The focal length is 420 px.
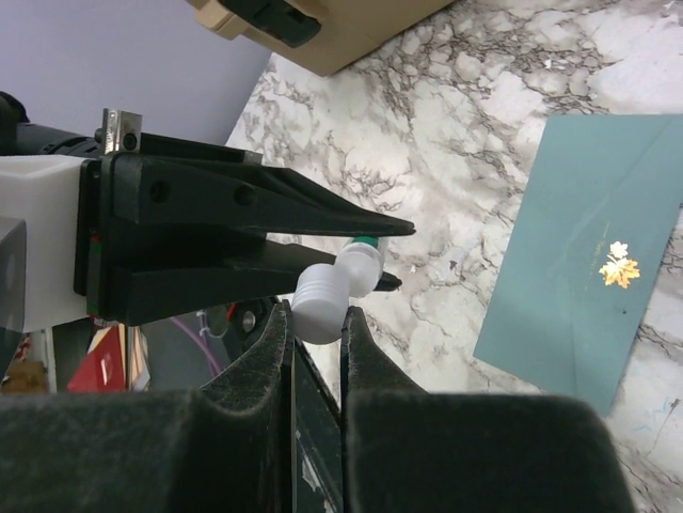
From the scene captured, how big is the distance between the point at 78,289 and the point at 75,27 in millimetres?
633

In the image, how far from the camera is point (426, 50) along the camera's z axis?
1.537 feet

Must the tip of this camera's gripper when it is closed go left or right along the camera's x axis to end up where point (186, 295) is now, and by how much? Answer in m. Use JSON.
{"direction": "left", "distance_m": 0.054}

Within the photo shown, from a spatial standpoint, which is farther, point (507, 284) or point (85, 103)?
point (85, 103)

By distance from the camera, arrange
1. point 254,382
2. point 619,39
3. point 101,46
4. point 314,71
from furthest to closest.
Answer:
1. point 101,46
2. point 314,71
3. point 619,39
4. point 254,382

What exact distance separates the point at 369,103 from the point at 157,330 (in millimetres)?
625

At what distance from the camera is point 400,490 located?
0.03m

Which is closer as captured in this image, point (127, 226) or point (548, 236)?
point (127, 226)

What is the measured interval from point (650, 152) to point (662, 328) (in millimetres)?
127

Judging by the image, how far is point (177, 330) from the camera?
780mm

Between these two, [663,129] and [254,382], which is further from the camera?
[663,129]

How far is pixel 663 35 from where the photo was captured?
309 millimetres

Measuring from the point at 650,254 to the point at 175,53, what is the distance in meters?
0.71

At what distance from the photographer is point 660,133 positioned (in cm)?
29.9

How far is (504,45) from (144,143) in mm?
369

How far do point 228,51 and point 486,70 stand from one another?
0.48m

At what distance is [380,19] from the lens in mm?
464

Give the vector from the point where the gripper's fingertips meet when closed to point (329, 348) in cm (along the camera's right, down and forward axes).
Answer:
(-1.3, 8.7, 35.2)

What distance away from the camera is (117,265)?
145 millimetres

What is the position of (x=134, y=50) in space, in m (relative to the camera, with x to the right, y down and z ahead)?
(-0.327, -0.325, 0.646)

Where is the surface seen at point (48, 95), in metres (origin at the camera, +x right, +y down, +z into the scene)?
(-0.453, -0.250, 0.632)

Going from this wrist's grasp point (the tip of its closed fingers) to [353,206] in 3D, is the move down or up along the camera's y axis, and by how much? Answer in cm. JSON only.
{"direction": "up", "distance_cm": 4.5}

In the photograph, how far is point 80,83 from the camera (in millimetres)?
641

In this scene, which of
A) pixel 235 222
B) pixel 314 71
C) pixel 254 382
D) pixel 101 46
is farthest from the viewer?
pixel 101 46

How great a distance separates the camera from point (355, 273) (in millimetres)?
156

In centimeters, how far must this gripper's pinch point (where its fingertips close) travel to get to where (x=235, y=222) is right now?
5.2

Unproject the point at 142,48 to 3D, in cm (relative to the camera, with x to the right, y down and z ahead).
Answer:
(-31.7, -33.0, 64.9)
